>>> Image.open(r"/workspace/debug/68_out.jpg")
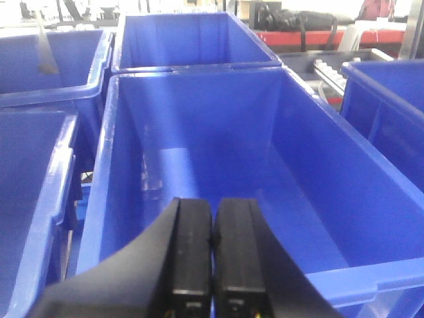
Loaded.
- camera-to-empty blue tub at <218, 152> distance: 70.2 centimeters
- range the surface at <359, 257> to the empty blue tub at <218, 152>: 34.0 centimeters
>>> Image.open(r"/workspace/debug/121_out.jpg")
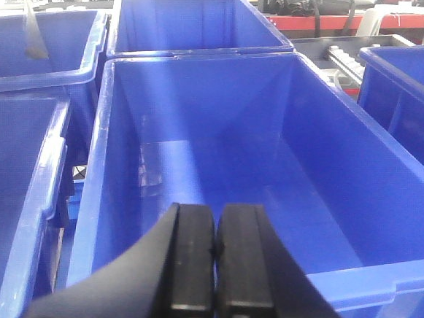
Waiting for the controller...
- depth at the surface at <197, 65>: 63.2 centimeters
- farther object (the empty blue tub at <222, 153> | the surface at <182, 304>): the empty blue tub at <222, 153>
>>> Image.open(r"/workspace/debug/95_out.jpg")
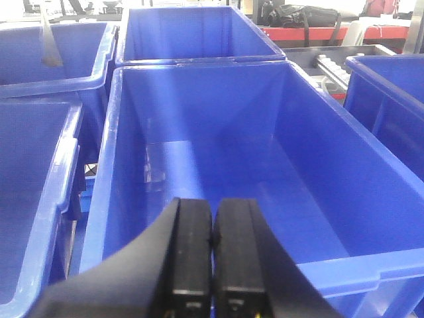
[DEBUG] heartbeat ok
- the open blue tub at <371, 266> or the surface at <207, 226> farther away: the open blue tub at <371, 266>
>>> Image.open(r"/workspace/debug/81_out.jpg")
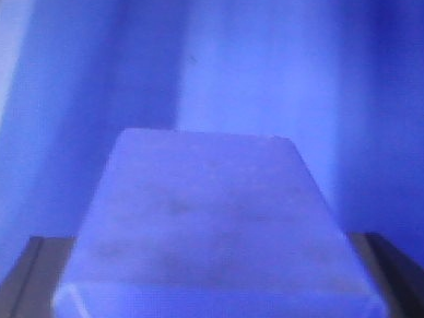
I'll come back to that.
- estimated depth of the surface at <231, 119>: 41.3 centimeters
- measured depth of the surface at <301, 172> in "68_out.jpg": 60.1 centimeters
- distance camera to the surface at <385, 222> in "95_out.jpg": 40.3 centimeters
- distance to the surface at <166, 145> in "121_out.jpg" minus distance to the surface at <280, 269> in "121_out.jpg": 61.2 centimeters
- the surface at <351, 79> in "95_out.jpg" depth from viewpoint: 67.8 centimeters
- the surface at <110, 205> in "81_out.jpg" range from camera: 9.0 centimeters
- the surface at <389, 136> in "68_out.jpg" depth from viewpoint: 57.0 centimeters
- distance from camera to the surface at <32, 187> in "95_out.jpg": 56.0 centimeters
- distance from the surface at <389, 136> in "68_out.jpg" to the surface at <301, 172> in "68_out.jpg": 15.9 centimeters
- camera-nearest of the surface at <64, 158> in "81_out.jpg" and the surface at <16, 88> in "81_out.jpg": the surface at <16, 88> in "81_out.jpg"
